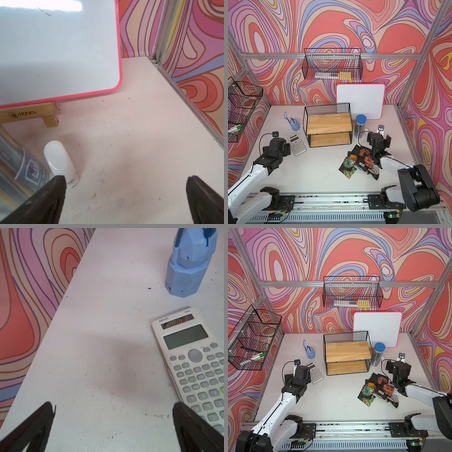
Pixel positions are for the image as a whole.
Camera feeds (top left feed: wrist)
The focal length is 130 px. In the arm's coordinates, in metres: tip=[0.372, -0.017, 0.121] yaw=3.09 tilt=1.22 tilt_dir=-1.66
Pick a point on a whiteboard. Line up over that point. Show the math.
Whiteboard: at (33, 48)
Going straight down, the gripper lands at: (122, 208)
Error right in the picture ≈ -0.148 m
Error up in the picture ≈ 0.160 m
Picture right, in the arm's axes = (cos(yaw), sin(yaw)) = (cos(3.09), sin(3.09)) = (-0.999, 0.052)
Picture up, in the arm's axes = (-sin(yaw), cos(yaw)) = (-0.052, -0.999)
Move = error right × picture right + error up × picture up = -0.148 × (-0.999, 0.052) + 0.160 × (-0.052, -0.999) = (0.140, -0.168) m
Goal = tip + move = (0.372, -0.017) + (0.140, -0.168) = (0.512, -0.185) m
Length of the move = √(0.140² + (-0.168)²) = 0.219 m
Lined up to begin with (within 0.02 m)? 0.219 ≥ 0.02, so no
